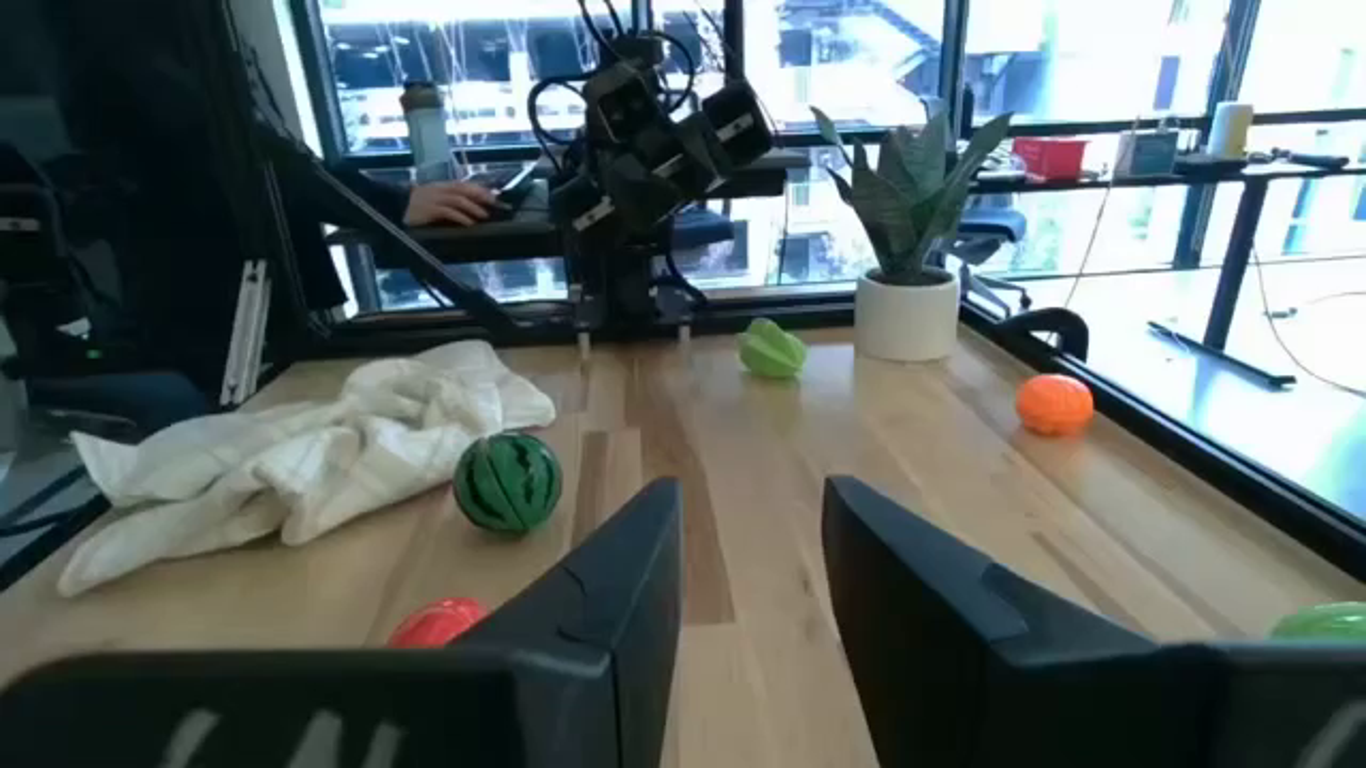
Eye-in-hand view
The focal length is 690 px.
Distance of the green fruit at (509,468) from the lens (m)? Round it. 0.40 metres
What gripper opening do I need for the green fruit at (509,468) (m)? Round it. 0.06 metres
